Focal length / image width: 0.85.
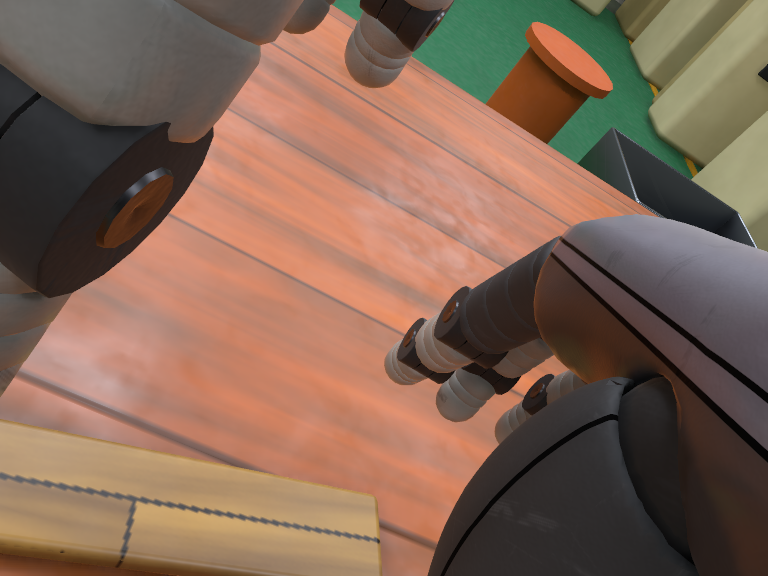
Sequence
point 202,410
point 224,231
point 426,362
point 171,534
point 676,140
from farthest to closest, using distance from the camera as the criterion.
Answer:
point 676,140
point 224,231
point 202,410
point 171,534
point 426,362

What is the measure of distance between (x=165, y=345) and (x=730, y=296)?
30.7 centimetres

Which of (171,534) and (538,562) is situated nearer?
(538,562)

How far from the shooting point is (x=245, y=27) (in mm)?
39

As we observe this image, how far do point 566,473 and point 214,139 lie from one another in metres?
0.441

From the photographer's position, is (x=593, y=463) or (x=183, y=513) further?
(x=183, y=513)

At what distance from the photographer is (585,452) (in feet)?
0.241

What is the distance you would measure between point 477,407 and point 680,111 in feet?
15.679

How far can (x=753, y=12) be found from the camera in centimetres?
415.6

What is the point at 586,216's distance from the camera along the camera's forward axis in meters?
0.746

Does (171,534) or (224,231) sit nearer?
(171,534)

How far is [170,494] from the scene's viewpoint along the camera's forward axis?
11.00 inches

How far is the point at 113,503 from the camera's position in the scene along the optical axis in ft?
0.869

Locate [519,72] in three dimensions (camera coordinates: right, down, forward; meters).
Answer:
(0.548, -0.872, 2.647)

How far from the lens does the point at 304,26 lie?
5.68 inches

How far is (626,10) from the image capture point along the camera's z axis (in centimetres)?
649.0

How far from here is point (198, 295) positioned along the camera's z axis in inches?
14.62

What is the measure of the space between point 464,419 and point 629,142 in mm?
2015

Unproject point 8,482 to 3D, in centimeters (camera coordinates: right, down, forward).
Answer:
(-14.3, 7.4, 25.0)

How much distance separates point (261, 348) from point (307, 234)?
11.4 cm

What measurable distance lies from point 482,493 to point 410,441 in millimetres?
311

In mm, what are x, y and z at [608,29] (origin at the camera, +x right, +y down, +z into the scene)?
(2104, -2423, 6136)

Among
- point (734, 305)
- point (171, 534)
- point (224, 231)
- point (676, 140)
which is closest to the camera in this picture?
point (734, 305)
